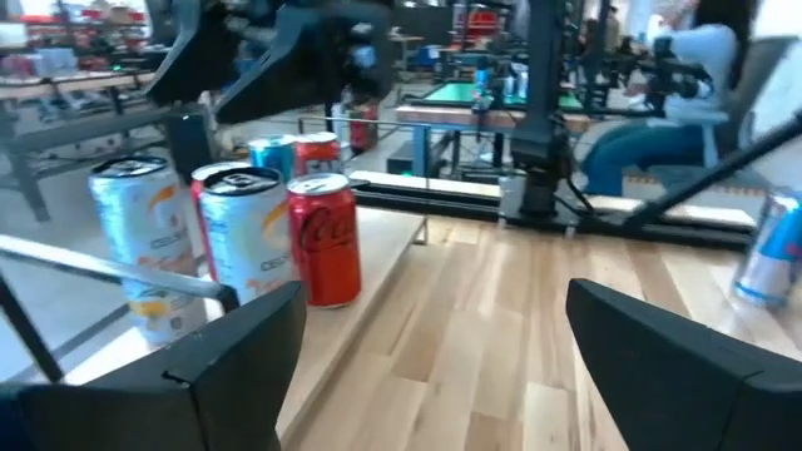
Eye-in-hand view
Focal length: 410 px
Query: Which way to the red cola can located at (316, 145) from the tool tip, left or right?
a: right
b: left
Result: b: left
